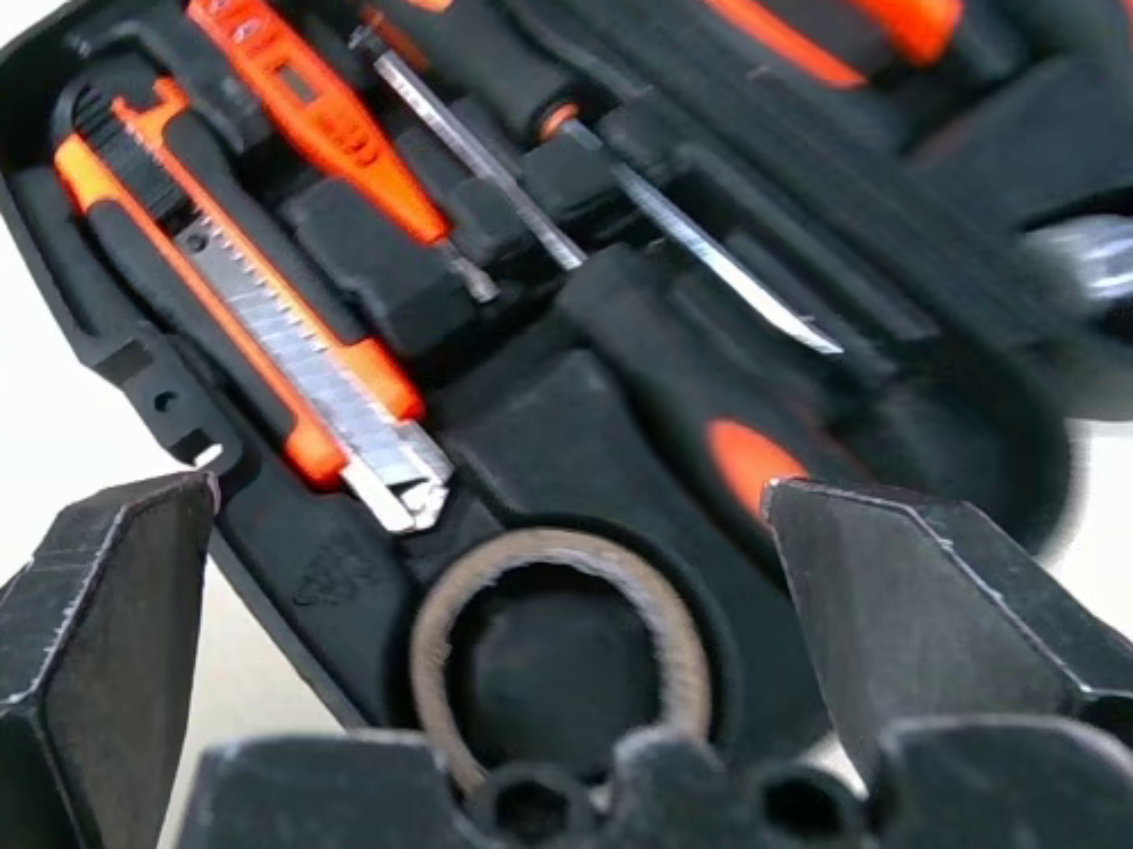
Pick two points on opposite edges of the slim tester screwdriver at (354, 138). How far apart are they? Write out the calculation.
Real size: about 1.7 cm
Edge pixels: (322, 169), (373, 121)
Size in pixels = sqrt((373 - 322)^2 + (169 - 121)^2) = 70 px
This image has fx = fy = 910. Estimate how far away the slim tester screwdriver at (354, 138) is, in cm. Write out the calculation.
Distance from the camera = focal length * real size / size in pixels = 910 * 1.7 / 70 = 22.1 cm
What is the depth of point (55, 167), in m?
0.23
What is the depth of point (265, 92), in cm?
22.4
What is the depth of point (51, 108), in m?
0.24
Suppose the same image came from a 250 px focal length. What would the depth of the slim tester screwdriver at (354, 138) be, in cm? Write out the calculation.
Distance from the camera = focal length * real size / size in pixels = 250 * 1.7 / 70 = 6.1 cm
